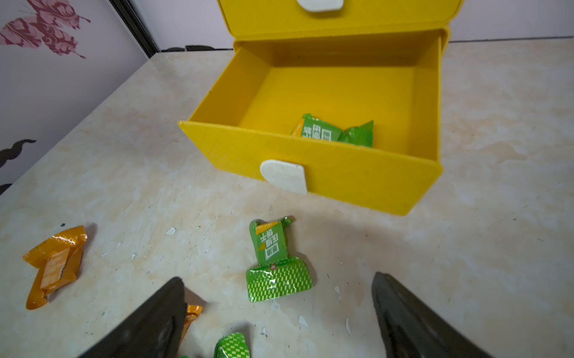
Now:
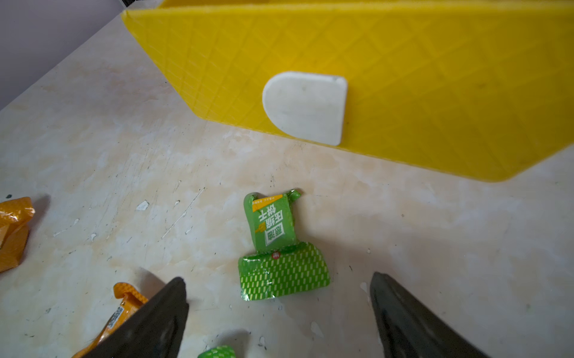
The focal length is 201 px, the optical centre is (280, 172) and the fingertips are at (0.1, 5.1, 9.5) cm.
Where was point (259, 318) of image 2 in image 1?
[262, 314]
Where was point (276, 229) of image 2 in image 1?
[273, 247]
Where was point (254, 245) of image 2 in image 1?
[257, 260]
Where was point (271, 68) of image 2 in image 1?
[264, 153]
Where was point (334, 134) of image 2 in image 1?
[302, 189]
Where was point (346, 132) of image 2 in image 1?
[311, 186]
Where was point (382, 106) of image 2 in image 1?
[328, 175]
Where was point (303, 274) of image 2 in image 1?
[293, 281]
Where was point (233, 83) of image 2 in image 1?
[242, 156]
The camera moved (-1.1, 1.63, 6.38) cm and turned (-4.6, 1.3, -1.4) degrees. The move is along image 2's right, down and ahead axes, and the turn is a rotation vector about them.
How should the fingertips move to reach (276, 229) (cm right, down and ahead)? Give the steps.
Match in image 1: (273, 247)
Lens distortion: small
Without the rotation = (273, 247) rotated by (4.6, -1.3, 1.4) degrees = (267, 229)
Parallax in x = 267 - 276 = -9 px, too small to triangulate
Depth by eye ≈ 15.9 cm
Right of the camera ≈ -0.3 cm
Down from the camera ≈ 4.2 cm
Offset = (right, down, depth) - fingertips = (-0.3, 4.2, 15.9) - (0.1, 5.1, 9.5) = (-0.4, -0.9, 6.4) cm
Would closing now pinch that exact spot? no
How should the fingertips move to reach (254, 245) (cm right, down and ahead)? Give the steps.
Match in image 1: (257, 260)
Lens distortion: small
Without the rotation = (257, 260) rotated by (4.6, -1.3, 1.4) degrees = (251, 241)
Parallax in y = 241 - 245 = -4 px, too small to triangulate
Depth by eye ≈ 16.2 cm
Right of the camera ≈ -2.1 cm
Down from the camera ≈ 5.5 cm
Offset = (right, down, depth) - fingertips = (-2.1, 5.5, 16.2) - (0.1, 5.1, 9.5) = (-2.2, 0.4, 6.7) cm
Would closing now pinch that exact spot? no
